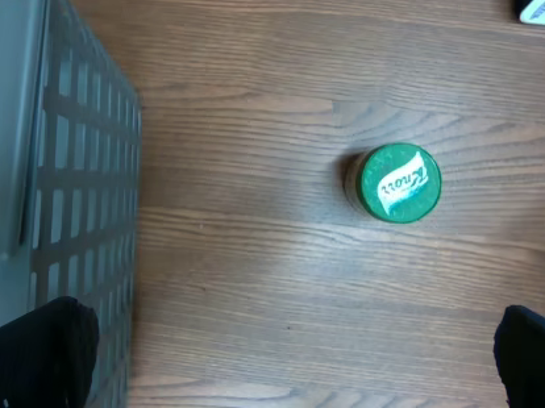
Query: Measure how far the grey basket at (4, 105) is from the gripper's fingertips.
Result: Looks like 4.9 inches.
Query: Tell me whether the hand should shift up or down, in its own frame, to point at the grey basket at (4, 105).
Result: The gripper should go up.
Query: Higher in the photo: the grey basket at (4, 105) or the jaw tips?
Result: In the photo, the grey basket at (4, 105) appears higher than the jaw tips.
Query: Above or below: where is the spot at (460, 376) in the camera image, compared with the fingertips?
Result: In the camera image, the spot at (460, 376) is below the fingertips.
